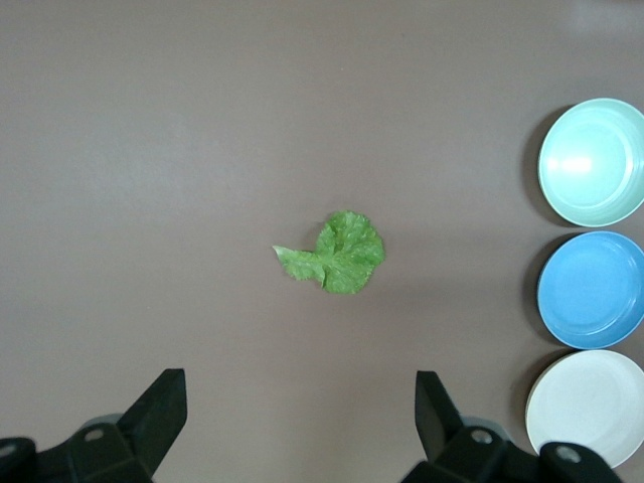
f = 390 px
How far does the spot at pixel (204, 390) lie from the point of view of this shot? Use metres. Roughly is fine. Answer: The depth is 0.63 meters.
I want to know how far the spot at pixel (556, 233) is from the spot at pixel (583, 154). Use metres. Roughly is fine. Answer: I'd say 0.13 meters.
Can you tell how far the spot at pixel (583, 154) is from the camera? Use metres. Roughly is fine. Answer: That's 0.62 meters.
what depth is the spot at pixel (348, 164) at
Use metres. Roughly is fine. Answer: Close to 0.60 meters.
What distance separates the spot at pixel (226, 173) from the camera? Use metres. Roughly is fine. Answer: Its depth is about 0.59 meters.
